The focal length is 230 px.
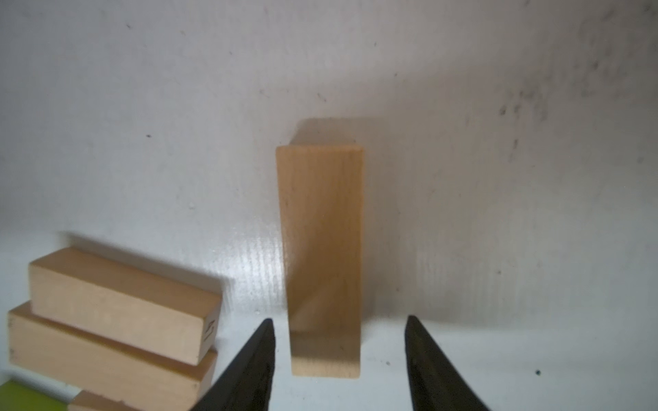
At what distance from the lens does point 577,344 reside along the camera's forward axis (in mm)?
105

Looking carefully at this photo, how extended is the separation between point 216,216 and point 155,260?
0.129 ft

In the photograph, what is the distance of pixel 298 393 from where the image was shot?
0.12m

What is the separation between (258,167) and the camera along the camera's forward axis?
0.09 metres

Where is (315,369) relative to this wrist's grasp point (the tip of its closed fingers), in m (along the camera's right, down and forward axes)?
(-0.008, 0.014, 0.001)

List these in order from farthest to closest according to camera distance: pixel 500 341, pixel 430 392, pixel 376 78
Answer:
pixel 500 341, pixel 376 78, pixel 430 392

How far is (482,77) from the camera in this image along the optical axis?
0.268ft

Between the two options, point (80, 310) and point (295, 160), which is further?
point (80, 310)

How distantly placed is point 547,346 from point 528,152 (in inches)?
3.40

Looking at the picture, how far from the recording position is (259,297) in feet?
0.36

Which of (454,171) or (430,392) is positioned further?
(454,171)

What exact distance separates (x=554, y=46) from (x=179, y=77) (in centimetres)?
13.3

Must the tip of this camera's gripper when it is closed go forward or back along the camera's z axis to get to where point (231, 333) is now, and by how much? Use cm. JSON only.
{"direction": "forward", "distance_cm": 2.1}

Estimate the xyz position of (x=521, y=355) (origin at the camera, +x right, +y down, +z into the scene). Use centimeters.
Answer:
(8.9, 6.8, 10.9)

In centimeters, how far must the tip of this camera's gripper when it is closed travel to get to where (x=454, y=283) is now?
5.6

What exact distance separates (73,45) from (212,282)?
0.328ft

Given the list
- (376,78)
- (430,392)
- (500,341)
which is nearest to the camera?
(430,392)

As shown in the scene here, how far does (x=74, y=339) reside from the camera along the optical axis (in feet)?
0.34

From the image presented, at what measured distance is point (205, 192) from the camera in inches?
3.76

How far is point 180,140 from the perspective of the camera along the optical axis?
3.58 inches

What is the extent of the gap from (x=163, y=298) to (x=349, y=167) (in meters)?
0.10

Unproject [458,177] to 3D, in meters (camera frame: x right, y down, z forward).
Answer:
(0.049, -0.009, 0.090)

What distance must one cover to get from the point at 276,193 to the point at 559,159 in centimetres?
11.0

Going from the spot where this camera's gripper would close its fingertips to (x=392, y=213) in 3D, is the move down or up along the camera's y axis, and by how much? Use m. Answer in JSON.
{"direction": "up", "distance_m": 0.046}

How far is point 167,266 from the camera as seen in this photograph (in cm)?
10.7

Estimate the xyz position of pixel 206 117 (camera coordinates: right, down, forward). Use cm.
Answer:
(-4.8, -3.0, 8.8)
